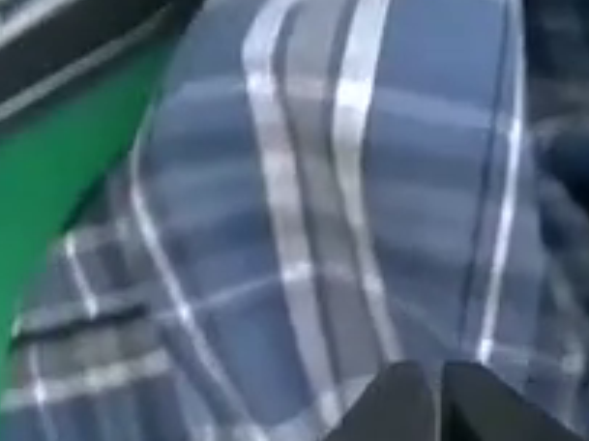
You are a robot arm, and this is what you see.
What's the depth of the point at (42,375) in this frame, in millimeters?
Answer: 282
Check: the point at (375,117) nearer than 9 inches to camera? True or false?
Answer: True.
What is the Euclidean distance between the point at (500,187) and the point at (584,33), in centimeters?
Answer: 7
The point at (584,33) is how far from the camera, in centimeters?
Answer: 21
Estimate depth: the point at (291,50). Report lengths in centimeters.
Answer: 17
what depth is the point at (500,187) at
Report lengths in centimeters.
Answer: 15
